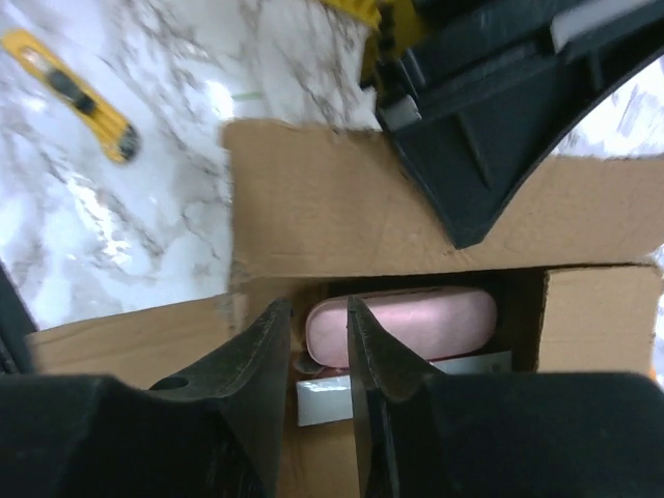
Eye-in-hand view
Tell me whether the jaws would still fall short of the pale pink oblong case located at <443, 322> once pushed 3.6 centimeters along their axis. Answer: yes
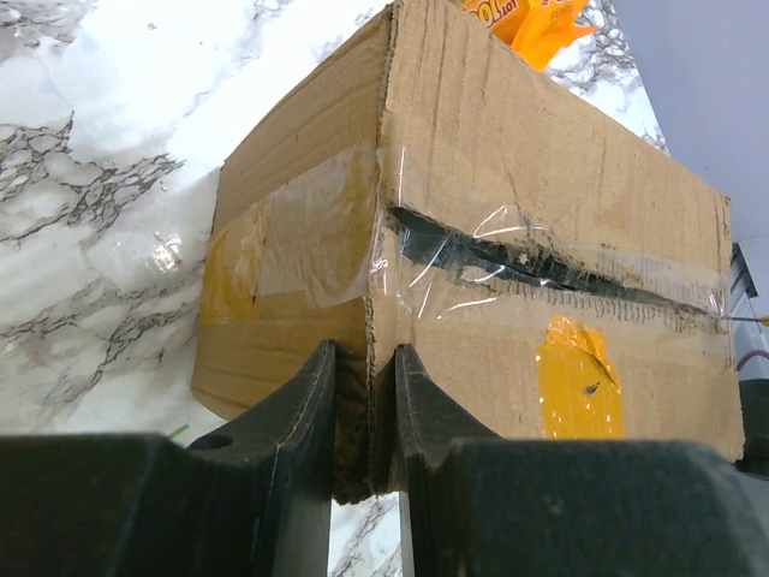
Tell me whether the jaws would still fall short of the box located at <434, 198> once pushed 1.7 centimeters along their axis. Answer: yes
